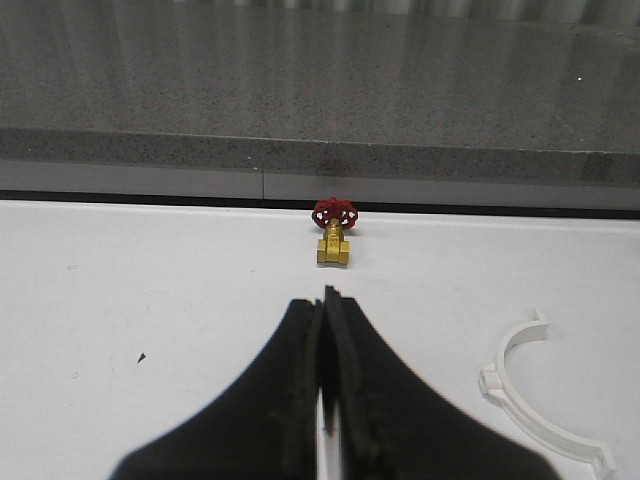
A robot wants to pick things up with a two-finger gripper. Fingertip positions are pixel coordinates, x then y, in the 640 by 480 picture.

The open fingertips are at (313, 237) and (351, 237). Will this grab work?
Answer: Yes

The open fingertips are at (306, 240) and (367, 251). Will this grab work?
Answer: Yes

